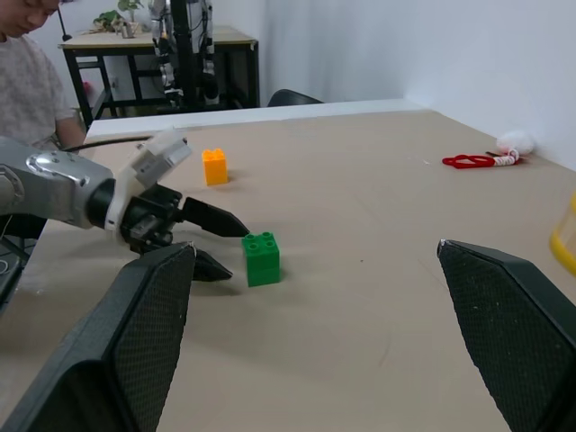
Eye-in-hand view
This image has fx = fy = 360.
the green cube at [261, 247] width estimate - 30 millimetres
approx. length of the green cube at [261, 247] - 44 millimetres
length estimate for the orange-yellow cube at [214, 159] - 47 millimetres
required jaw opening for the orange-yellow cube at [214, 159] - 30 millimetres
